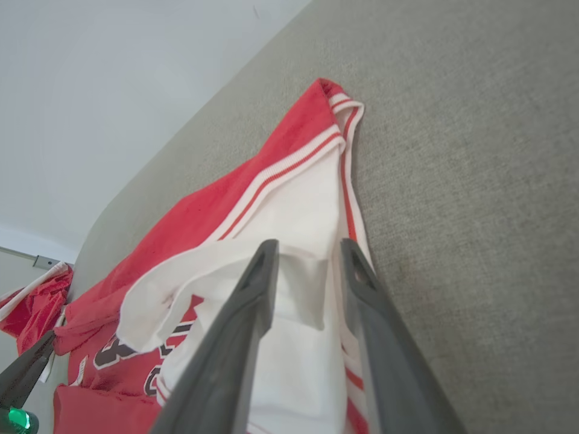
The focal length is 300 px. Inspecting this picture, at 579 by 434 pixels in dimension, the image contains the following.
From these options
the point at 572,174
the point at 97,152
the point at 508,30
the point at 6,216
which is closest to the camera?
the point at 572,174

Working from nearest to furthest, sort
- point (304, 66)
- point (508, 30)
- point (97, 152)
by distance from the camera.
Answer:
point (508, 30)
point (304, 66)
point (97, 152)

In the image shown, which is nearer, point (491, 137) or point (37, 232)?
point (491, 137)

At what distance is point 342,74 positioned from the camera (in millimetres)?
179

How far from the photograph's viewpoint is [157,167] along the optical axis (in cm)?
38.7

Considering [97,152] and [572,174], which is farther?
[97,152]

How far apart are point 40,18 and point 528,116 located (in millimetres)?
636

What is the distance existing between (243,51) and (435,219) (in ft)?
1.66

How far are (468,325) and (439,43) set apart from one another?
5.06 inches

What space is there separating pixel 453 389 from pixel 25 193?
3.527 ft

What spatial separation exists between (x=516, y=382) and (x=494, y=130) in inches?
3.56

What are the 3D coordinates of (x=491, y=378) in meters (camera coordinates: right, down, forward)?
(0.067, 0.055, 0.092)

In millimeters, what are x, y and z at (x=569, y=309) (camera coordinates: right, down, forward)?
(86, 29, 81)

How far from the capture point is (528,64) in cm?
10.5

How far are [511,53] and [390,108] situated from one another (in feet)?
0.18

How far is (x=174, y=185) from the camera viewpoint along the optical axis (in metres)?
0.32

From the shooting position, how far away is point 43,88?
0.56m

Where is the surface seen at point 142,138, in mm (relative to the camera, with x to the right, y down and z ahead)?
(-324, -173, 682)

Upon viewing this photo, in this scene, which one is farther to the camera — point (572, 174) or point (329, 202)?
point (329, 202)

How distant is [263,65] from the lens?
262mm

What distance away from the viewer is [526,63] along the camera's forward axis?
0.10 m

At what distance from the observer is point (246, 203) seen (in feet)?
0.54

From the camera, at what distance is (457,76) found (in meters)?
0.12
